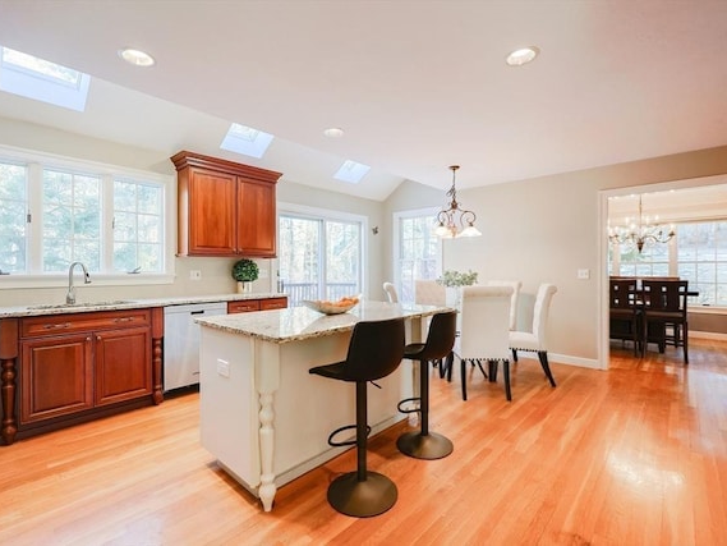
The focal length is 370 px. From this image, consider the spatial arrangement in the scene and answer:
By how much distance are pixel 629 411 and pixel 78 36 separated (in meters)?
4.55

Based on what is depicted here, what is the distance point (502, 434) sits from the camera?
8.93 ft

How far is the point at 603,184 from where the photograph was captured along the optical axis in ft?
14.6

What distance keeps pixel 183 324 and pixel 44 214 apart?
1.52m

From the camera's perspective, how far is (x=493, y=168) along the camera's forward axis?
4.48 metres

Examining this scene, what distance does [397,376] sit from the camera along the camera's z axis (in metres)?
2.92

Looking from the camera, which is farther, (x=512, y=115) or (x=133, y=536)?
(x=512, y=115)

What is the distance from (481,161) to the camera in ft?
13.8

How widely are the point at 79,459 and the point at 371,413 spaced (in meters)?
1.90

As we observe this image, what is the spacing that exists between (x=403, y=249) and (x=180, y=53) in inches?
200

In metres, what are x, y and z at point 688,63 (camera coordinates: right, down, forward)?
(1.88, -1.22, 2.18)

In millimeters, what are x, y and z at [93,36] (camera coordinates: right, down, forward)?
(-1365, -1196, 1870)

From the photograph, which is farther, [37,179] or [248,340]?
[37,179]

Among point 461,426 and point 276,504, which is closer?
point 276,504

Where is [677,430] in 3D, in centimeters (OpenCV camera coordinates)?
(232, 116, 277)

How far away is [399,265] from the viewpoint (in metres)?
6.75

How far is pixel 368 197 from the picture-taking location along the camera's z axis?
6552mm

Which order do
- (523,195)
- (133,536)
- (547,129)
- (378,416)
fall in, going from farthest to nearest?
(523,195), (547,129), (378,416), (133,536)

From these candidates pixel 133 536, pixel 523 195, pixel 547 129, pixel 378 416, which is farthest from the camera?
pixel 523 195

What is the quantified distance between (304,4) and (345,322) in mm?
1565

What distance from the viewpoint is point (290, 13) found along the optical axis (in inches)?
68.2

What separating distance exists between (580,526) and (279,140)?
179 inches

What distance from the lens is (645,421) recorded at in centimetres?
294
